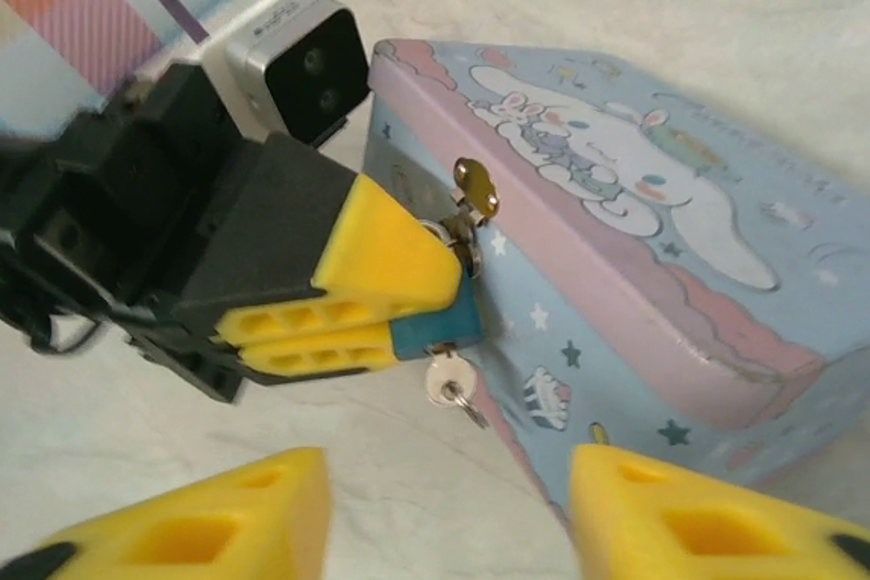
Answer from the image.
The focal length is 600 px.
> which is closer to the gripper's fingertips, the key at pixel (449, 383) or the gold hasp at pixel (476, 188)? give the object's name.
the key
> Say whether the padlock at pixel (440, 327) appears up or down from the gold hasp at pixel (476, 188) in the image.
down
> Can you tell me whether moving the gripper 4 cm forward would bring its fingertips beyond the padlock at pixel (440, 327)? Yes or no?
no
